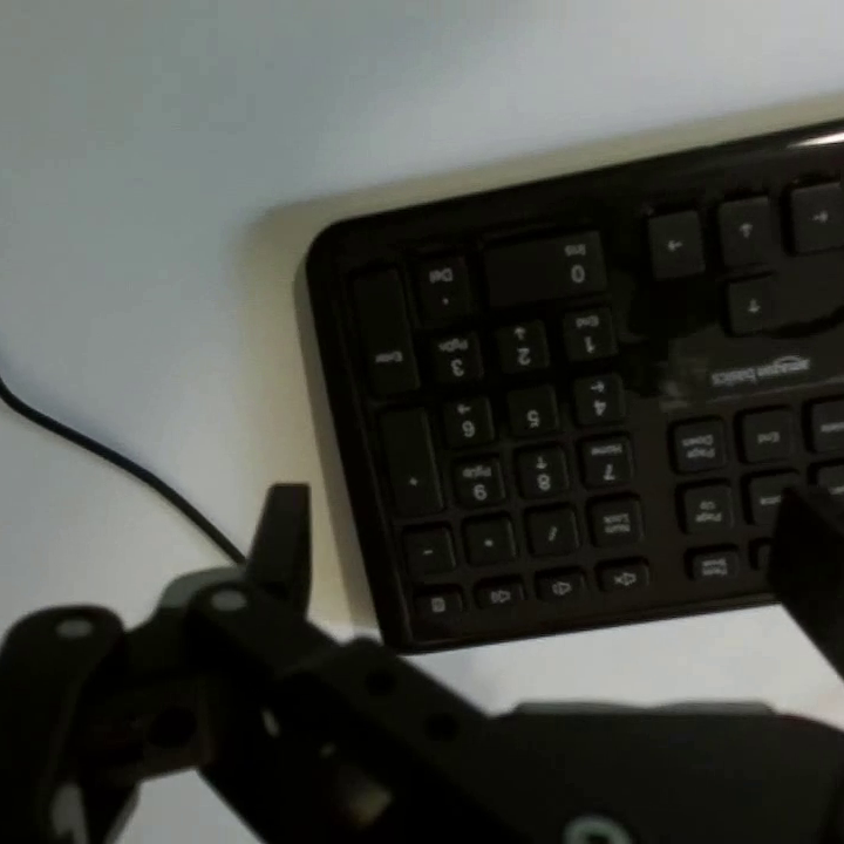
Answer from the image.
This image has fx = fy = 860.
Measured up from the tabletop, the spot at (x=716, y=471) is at 2 cm.
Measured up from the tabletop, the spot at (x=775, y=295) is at 2 cm.
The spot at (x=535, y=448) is 2 cm above the tabletop.
